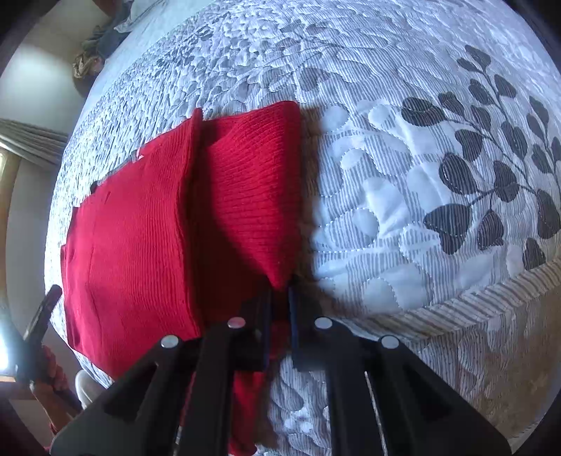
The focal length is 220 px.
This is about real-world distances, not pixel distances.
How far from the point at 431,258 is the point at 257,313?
8.1cm

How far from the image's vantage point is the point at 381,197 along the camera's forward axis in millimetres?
91

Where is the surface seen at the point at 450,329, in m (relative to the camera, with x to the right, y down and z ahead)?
(0.081, 0.048, 0.071)

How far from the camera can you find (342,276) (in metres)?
0.10

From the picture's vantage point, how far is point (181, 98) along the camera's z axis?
0.20 meters

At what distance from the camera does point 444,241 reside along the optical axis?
7.7 centimetres

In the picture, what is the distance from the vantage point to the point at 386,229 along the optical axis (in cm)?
8.9

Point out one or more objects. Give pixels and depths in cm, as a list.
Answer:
- sweater [140, 228]: 14.8 cm

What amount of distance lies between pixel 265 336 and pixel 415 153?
0.10 metres

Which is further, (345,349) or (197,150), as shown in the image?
(197,150)

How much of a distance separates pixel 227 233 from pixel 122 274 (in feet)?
0.40

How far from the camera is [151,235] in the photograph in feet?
0.45

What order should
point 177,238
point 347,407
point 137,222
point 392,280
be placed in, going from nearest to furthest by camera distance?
1. point 347,407
2. point 392,280
3. point 177,238
4. point 137,222

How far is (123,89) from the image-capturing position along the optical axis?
0.34 metres

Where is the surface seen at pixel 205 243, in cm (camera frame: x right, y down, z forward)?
(-4.5, 0.8, 12.2)

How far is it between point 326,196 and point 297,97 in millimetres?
73

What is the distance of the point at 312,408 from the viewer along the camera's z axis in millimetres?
93

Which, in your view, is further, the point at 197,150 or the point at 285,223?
the point at 197,150
